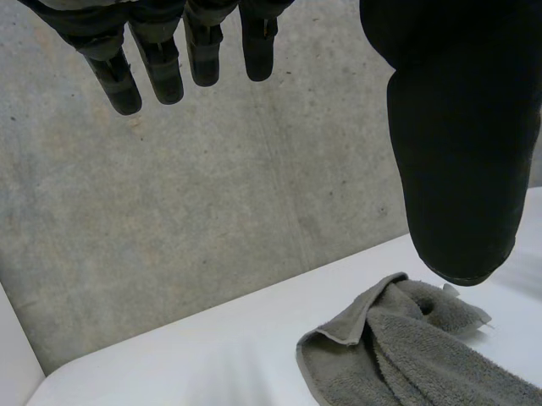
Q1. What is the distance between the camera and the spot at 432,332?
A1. 0.354 m

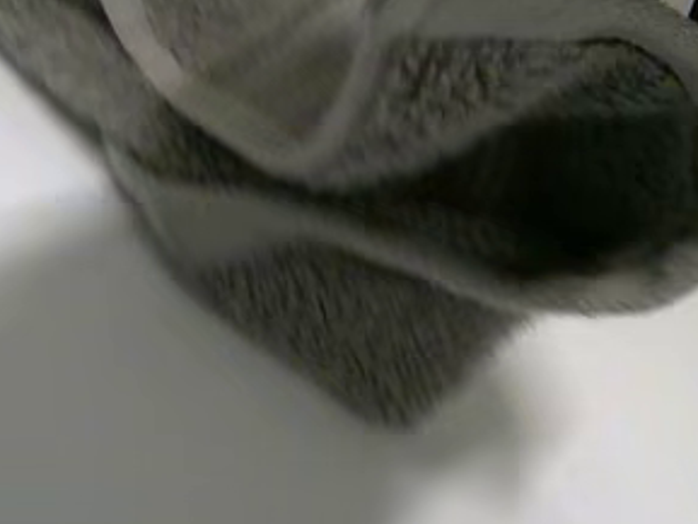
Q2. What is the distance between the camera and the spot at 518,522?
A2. 0.200 m

